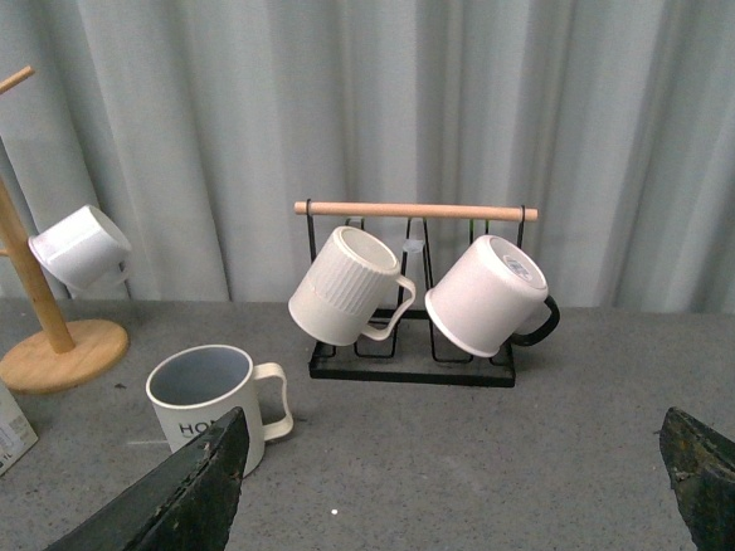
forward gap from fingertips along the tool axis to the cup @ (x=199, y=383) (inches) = 10.7
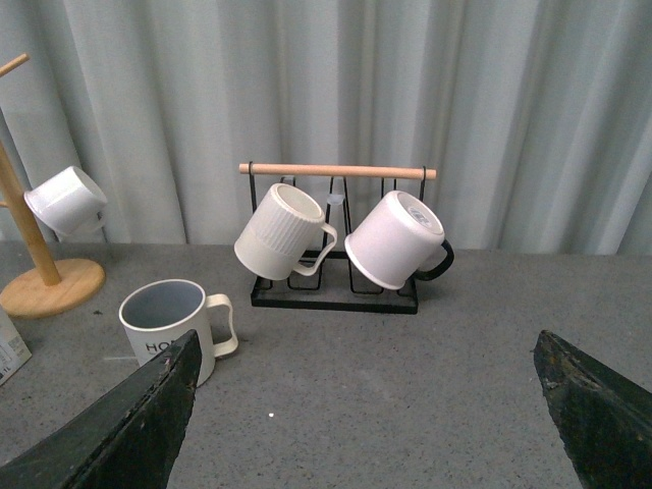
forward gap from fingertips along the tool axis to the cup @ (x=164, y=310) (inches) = 10.8
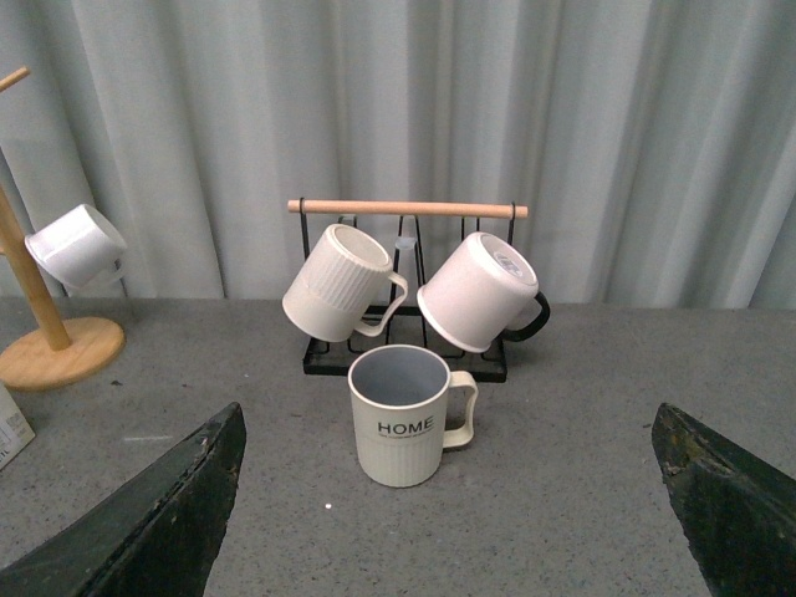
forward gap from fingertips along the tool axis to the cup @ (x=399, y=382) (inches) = 11.2
